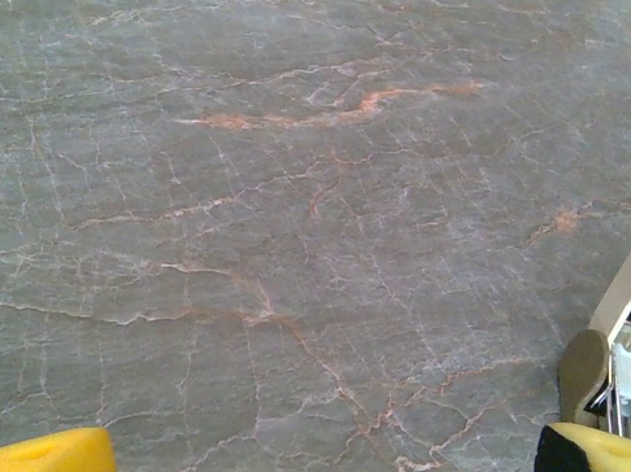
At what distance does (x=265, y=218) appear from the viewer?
0.668 ft

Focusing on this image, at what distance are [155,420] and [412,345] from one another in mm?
90

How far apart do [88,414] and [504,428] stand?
13.1 cm

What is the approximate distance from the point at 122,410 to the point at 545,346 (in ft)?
0.50

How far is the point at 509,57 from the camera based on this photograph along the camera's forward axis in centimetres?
33.7

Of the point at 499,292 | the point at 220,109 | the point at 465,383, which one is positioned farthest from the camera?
the point at 220,109

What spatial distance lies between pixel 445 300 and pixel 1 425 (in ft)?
0.50

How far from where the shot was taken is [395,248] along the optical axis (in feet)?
0.68

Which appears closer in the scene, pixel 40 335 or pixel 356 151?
pixel 40 335

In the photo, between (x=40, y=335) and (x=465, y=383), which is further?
(x=465, y=383)

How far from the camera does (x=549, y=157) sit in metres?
0.28

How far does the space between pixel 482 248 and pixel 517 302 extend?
2.8 cm

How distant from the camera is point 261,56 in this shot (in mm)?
274

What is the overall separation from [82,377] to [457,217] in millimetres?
163

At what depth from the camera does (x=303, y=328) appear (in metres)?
0.17

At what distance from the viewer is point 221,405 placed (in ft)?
0.50

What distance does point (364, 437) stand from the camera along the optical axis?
15.5cm

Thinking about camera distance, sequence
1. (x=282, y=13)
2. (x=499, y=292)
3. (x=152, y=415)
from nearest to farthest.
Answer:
(x=152, y=415) → (x=499, y=292) → (x=282, y=13)

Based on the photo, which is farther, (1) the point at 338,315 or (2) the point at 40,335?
(1) the point at 338,315

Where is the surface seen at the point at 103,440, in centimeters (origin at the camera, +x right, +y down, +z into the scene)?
(-3.9, 3.7, 9.1)

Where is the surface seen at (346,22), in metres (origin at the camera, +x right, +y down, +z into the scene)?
(0.019, -0.130, 0.318)

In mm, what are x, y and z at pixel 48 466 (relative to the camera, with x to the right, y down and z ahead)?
(-40, 35, 74)

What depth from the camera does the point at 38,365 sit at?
148 millimetres
